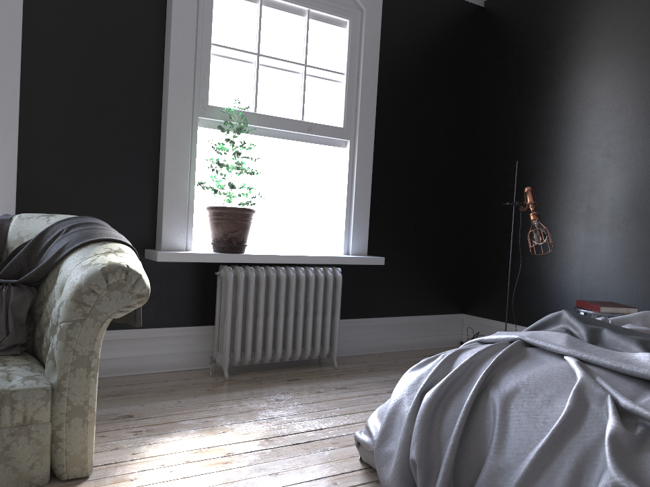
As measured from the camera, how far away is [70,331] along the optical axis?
2541mm

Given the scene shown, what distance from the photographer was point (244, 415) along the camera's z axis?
3556mm

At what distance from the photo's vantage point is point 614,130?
484 centimetres

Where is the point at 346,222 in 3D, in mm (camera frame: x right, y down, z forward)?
(190, -178, 5173)

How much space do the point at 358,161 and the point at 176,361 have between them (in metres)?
2.23

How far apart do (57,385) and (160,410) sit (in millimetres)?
1102

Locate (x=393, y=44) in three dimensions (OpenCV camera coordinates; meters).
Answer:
(0.63, -1.82, 5.48)

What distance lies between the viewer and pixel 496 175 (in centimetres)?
586

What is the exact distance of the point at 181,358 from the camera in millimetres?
4506

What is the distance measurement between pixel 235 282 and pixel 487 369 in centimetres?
243

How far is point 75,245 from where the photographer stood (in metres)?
2.90

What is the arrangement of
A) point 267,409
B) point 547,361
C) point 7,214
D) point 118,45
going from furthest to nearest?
point 118,45 → point 267,409 → point 7,214 → point 547,361

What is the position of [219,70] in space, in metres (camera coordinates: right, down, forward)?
(-0.79, -1.29, 4.50)

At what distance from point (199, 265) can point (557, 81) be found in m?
3.51

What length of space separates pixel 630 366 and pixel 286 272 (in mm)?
2854

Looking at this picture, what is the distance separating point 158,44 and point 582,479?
3.84 meters

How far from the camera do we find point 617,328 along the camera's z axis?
2.69 metres

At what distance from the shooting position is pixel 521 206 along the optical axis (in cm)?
477

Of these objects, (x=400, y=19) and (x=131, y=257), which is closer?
(x=131, y=257)

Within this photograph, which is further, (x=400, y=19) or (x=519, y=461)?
(x=400, y=19)

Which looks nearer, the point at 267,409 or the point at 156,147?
the point at 267,409

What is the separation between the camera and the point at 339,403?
12.8ft

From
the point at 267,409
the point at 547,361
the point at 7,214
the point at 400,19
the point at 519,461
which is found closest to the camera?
the point at 519,461
